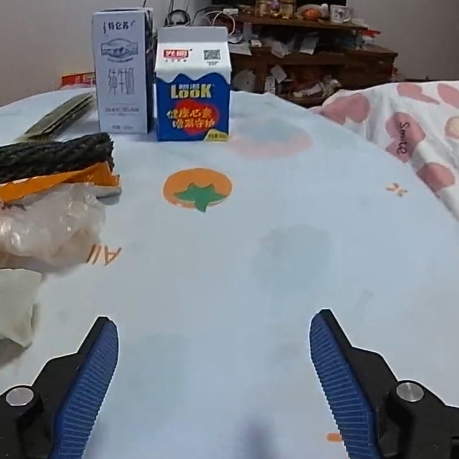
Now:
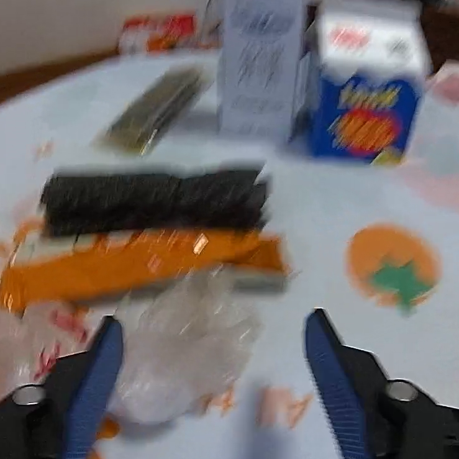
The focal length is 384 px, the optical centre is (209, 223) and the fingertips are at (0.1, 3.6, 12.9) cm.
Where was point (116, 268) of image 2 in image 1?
[16, 191]
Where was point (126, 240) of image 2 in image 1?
[25, 179]
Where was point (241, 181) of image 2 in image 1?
[93, 138]
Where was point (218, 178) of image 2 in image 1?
[80, 139]
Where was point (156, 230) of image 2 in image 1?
[43, 174]
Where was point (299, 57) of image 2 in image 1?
[147, 72]
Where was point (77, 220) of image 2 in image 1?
out of view
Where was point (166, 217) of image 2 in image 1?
[49, 168]
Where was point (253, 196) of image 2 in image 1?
[100, 144]
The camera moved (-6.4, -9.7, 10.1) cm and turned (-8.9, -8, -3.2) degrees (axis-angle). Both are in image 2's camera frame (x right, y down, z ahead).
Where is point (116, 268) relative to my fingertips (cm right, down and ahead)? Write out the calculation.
Same point in image 1: (16, 191)
Lens distortion: significant, but it mostly cancels in the depth
Without the rotation = (16, 191) rotated by (8.9, 8, 3.2) degrees = (79, 124)
Disparity in y = 124 - 268 = -144 px
Pixels from centre = 124 - 223 = -99 px
Depth = (focal length * move down - pixels from centre * move ahead) / disparity = (384 * (-9.7) - (-99) * 10.1) / (-144) = (-3724.8 - (-999.9)) / (-144) = -2724.9 / (-144) = 18.9 cm
Right of the camera = (x - centre x) * depth / focal length = (116 - 209) * 18.9 / 384 = -4.6 cm
Down from the camera = (y - centre y) * depth / focal length = (268 - 223) * 18.9 / 384 = 2.2 cm
From the fingertips = (right, down, depth) - fingertips = (-4.6, 2.2, 18.9) - (0.1, 3.6, 12.9) = (-4.7, -1.4, 6.0) cm
Between the fingers? no
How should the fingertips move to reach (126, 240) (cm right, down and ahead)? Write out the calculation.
Same point in image 1: (25, 179)
Lens distortion: significant, but it mostly cancels in the depth
Without the rotation = (25, 179) rotated by (8.9, 8, 3.2) degrees = (87, 112)
Disparity in y = 112 - 240 = -128 px
Pixels from centre = 112 - 223 = -111 px
Depth = (focal length * move down - pixels from centre * move ahead) / disparity = (384 * (-9.7) - (-111) * 10.1) / (-128) = (-3724.8 - (-1121.1)) / (-128) = -2603.7 / (-128) = 20.3 cm
Right of the camera = (x - centre x) * depth / focal length = (126 - 209) * 20.3 / 384 = -4.4 cm
Down from the camera = (y - centre y) * depth / focal length = (240 - 223) * 20.3 / 384 = 0.9 cm
From the fingertips = (right, down, depth) - fingertips = (-4.4, 0.9, 20.3) - (0.1, 3.6, 12.9) = (-4.5, -2.7, 7.4) cm
Between the fingers? no
